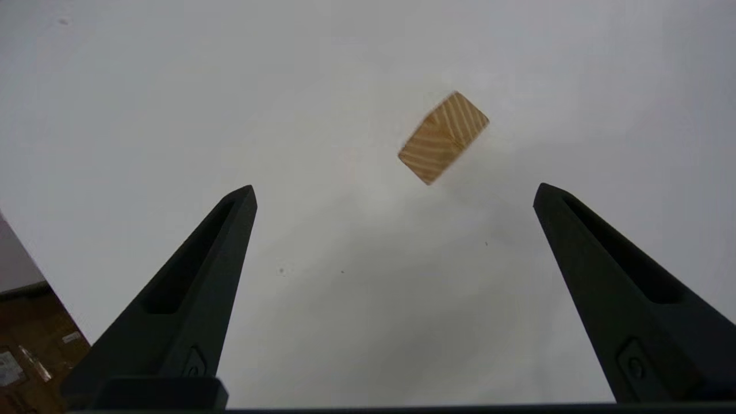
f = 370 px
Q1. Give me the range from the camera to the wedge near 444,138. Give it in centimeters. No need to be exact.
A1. Seen from the camera, the wedge near 444,138 lies at a depth of 19 centimeters.

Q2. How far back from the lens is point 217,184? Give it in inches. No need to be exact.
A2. Point 217,184 has a depth from the camera of 9 inches.

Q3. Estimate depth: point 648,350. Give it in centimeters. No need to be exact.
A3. The estimated depth of point 648,350 from the camera is 7 centimeters.

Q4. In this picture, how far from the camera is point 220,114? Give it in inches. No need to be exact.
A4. The z-distance from the camera to point 220,114 is 9 inches.

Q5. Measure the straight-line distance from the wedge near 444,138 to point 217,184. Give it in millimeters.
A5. The real-world distance between the wedge near 444,138 and point 217,184 is approximately 139 millimeters.

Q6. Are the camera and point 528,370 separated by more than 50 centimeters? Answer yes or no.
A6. No

